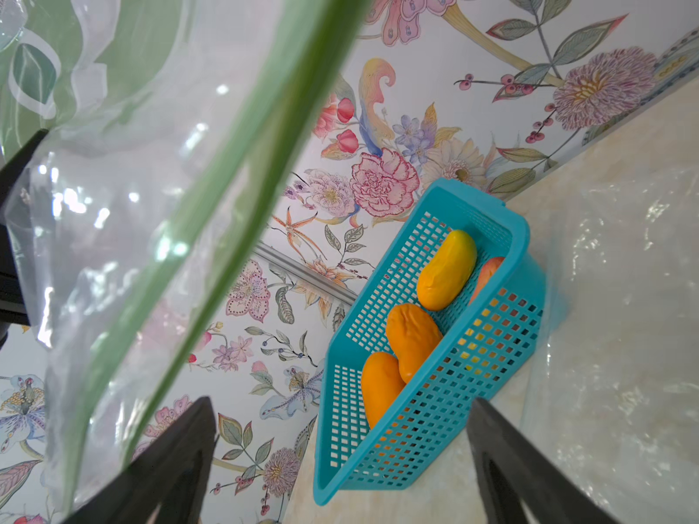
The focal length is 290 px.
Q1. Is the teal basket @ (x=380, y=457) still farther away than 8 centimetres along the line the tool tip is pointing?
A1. Yes.

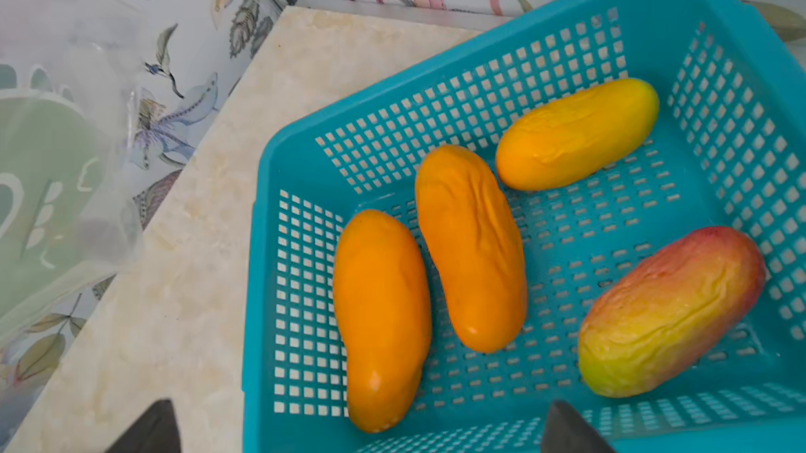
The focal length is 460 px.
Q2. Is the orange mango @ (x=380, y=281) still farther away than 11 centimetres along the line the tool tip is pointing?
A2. Yes.

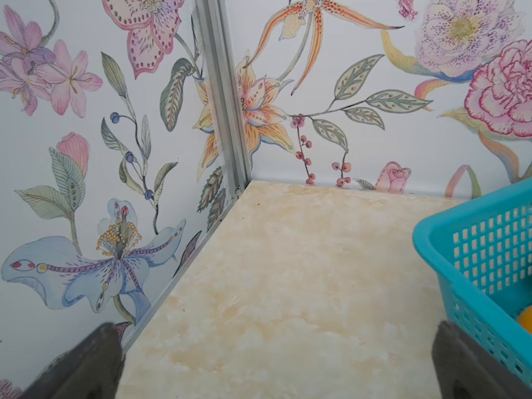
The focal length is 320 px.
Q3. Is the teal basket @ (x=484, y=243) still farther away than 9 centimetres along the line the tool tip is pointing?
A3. Yes.

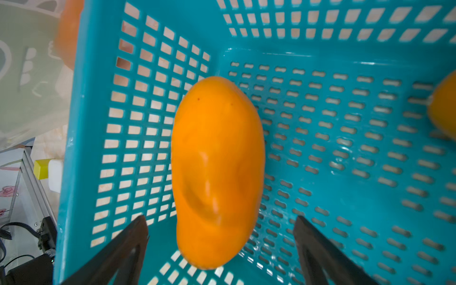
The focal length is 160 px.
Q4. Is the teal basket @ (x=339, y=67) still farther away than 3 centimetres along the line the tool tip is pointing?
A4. Yes.

